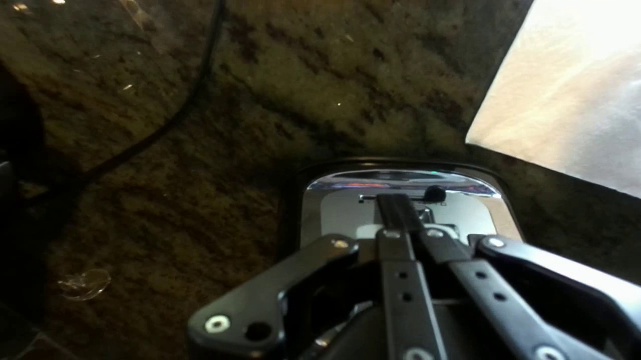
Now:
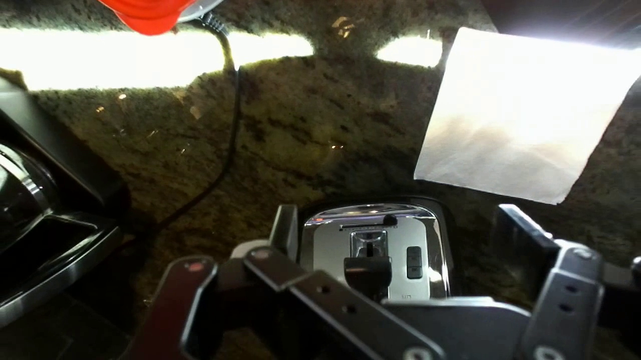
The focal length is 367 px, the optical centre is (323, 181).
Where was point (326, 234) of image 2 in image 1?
[339, 205]
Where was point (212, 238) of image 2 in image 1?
[163, 202]
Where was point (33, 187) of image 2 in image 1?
out of view
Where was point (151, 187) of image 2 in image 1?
[77, 116]
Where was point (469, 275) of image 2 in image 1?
hidden
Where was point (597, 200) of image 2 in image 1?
out of view
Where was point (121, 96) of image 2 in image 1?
out of view
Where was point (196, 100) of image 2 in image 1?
out of view
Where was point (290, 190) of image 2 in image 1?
[284, 143]
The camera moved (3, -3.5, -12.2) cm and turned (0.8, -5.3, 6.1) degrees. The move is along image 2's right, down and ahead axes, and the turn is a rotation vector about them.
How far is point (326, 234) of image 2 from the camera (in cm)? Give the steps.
In image 1: (339, 205)
Lens distortion: small
Without the rotation = (339, 205) rotated by (-0.8, 5.3, -6.1) degrees = (376, 207)
Disparity in x = 376 − 326 = 50 px
Pixels from centre = 376 − 323 = 53 px
Depth = (focal length × move right − pixels from centre × move ahead) / disparity = (367 × 3 − 53 × (-12.2)) / 50 = (1101 − (-646.6)) / 50 = 1747.6 / 50 = 35.0 cm
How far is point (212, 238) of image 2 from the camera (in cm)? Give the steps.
In image 1: (163, 202)
Lens distortion: small
Without the rotation = (163, 202) rotated by (-0.8, 5.3, -6.1) degrees = (205, 221)
Disparity in y = 221 − 238 = -17 px
Pixels from centre = 221 − 181 = 40 px
Depth = (focal length × move down − pixels from centre × move ahead) / disparity = (367 × (-3.5) − 40 × (-12.2)) / (-17) = (-1284.5 − (-488)) / (-17) = -796.5 / (-17) = 46.9 cm
